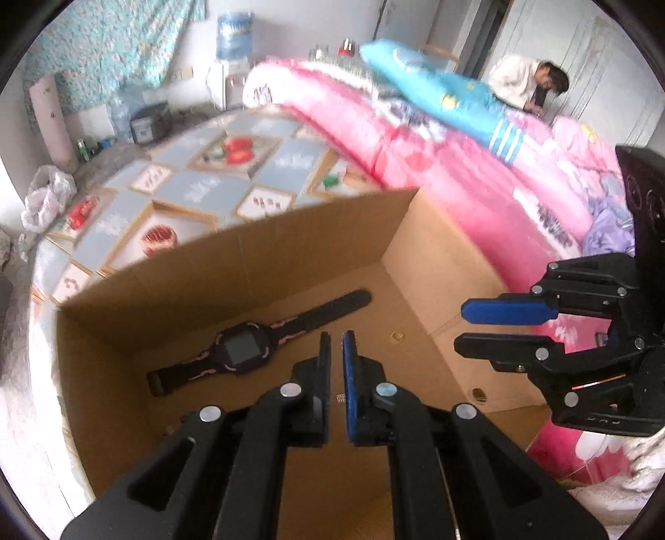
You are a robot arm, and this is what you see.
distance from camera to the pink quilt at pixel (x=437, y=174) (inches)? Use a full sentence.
The depth of the pink quilt at pixel (x=437, y=174) is 14.3 inches.

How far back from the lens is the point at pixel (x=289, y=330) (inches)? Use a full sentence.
The distance from the camera to the point at pixel (x=289, y=330) is 8.9 inches.

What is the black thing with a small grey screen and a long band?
A wristwatch

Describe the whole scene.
A black gripper reaches over an open cardboard box with a black watch inside, and another black gripper with a blue-edged finger comes in from the right. Behind the box are a surface with a tiled fruit pattern and a bed heaped with pink and blue bedding. A person in a light top is in the background near the pale doors, looking down.

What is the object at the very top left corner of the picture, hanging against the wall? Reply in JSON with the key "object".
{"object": "patterned teal curtain"}

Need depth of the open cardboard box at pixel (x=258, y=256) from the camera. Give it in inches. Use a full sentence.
The open cardboard box at pixel (x=258, y=256) has a depth from the camera of 7.1 inches.

